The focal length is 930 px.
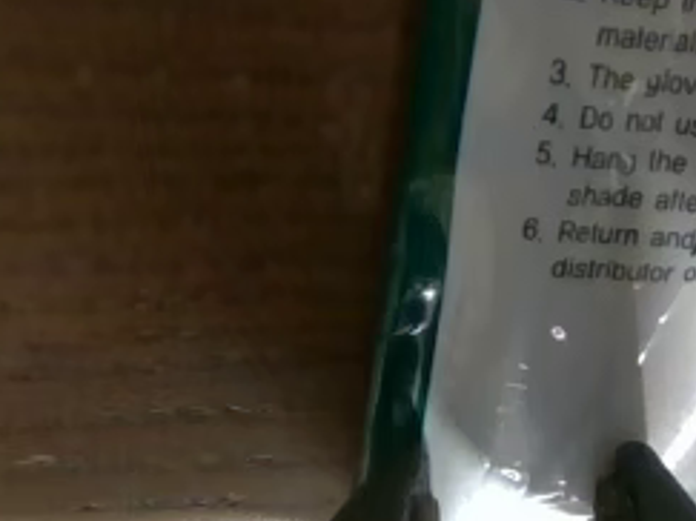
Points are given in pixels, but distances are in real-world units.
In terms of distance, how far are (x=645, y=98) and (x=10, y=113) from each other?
0.052 meters

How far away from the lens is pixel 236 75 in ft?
0.262

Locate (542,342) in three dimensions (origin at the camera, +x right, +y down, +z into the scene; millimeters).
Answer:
(18, 7, 83)

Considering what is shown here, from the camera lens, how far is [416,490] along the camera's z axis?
0.091 metres

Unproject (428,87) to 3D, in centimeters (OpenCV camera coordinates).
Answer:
(0.7, -1.5, 7.8)

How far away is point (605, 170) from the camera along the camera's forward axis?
0.249ft

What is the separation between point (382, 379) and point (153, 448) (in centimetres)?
2.2

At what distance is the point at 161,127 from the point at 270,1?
0.014 meters

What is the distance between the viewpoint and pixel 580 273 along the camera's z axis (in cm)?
8.0

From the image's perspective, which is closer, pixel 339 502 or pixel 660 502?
pixel 660 502

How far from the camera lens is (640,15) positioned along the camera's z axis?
71mm

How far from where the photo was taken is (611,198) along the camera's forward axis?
0.252ft

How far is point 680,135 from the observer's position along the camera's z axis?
7.4 centimetres

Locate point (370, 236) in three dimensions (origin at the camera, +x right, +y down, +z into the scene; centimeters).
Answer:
(0.2, -0.2, 8.7)

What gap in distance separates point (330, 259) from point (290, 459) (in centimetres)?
2.2

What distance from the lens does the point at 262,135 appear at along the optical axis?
8.2cm

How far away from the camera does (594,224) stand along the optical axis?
0.255 feet

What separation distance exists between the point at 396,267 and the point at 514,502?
2.6 centimetres
